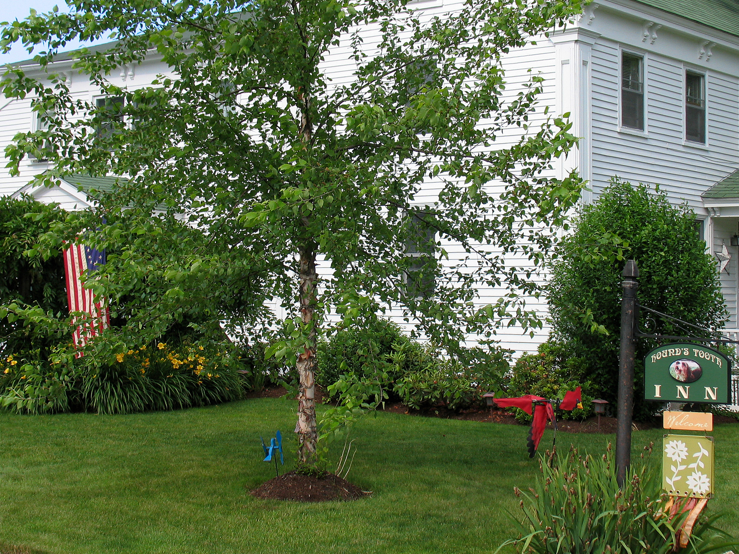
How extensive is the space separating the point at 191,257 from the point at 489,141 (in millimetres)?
4421

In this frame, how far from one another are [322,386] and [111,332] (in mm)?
7808

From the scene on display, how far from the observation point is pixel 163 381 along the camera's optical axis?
1368cm

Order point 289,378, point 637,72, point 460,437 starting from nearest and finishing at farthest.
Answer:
point 289,378
point 460,437
point 637,72

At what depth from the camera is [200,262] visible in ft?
21.1

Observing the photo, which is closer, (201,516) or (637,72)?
(201,516)

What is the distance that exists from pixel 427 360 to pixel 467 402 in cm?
99

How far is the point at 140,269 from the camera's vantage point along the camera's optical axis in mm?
6810

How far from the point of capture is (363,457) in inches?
394

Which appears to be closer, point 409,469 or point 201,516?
point 201,516

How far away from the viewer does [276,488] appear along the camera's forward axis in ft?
26.4

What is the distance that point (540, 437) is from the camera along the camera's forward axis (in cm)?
989

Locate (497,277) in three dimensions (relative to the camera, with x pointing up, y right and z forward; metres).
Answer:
(0.00, 1.20, 8.28)

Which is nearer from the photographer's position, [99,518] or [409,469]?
[99,518]

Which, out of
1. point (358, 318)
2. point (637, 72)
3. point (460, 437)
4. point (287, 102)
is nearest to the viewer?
point (358, 318)

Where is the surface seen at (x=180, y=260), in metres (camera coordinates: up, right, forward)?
(0.13, -1.49, 7.01)

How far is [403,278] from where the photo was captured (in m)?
8.83

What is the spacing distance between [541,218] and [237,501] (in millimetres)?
3624

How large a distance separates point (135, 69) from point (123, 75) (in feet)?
1.59

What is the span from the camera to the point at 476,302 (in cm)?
1439

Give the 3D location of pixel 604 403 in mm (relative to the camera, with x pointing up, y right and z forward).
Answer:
(-1754, 3249, 12186)

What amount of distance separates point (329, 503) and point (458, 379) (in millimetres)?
4514

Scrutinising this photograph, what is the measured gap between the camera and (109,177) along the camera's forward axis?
19276mm
